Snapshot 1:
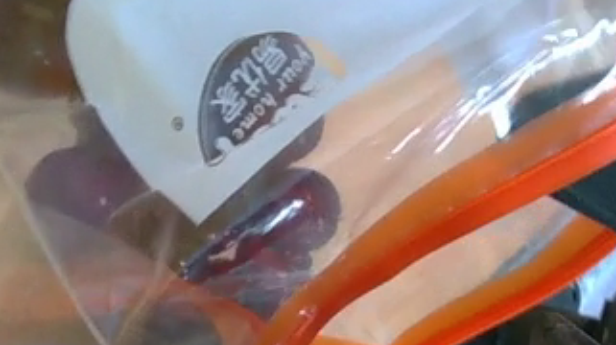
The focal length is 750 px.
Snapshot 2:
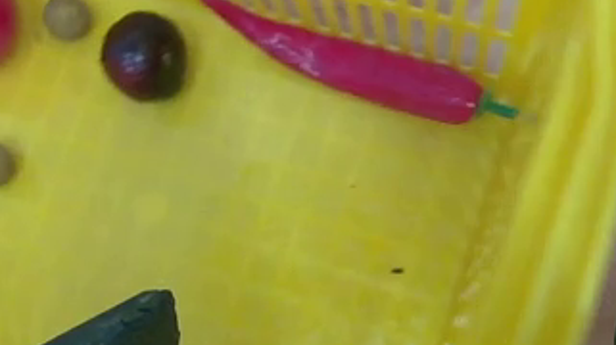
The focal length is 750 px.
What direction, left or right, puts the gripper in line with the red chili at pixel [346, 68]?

left

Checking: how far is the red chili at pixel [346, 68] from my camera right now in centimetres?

41.3

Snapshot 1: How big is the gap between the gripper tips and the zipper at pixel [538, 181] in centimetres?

5.8

